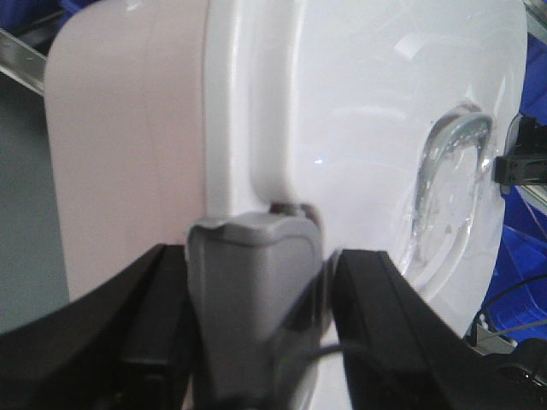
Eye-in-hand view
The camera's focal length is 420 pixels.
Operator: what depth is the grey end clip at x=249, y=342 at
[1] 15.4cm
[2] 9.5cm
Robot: 2
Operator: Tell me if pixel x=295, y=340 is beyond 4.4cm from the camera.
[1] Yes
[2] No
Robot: 1
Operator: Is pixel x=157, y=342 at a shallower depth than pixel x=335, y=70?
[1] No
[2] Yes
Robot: 2
